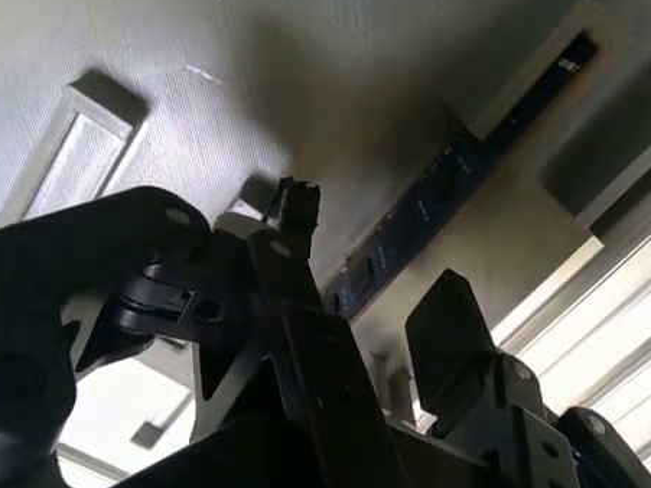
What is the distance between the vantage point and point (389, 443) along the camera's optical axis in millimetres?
75

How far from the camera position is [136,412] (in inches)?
8.06

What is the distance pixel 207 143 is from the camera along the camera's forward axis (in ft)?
0.50

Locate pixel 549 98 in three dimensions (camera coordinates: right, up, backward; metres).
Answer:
(0.049, 0.032, -0.125)

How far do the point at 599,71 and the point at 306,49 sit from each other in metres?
0.07

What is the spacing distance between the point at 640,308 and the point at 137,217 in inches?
6.31

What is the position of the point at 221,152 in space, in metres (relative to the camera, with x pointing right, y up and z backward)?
(-0.027, 0.024, -0.153)

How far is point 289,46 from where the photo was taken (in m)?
0.14

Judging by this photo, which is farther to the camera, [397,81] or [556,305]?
[556,305]

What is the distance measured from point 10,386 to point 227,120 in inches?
3.89

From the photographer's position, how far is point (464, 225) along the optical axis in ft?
0.53

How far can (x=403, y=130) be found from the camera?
150 mm

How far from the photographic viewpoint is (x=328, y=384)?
8.0cm

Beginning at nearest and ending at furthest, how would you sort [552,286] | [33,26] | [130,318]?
[130,318]
[33,26]
[552,286]

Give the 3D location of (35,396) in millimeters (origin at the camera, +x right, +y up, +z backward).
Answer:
(-32, -17, -64)

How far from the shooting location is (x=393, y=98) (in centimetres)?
14.7

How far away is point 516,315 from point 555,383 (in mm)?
35

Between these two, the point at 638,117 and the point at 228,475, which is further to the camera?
the point at 638,117

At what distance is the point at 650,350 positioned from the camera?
189 millimetres

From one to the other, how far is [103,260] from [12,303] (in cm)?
1.7

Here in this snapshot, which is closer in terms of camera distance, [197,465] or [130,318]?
[197,465]

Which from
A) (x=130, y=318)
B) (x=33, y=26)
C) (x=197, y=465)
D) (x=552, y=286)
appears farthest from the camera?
(x=552, y=286)
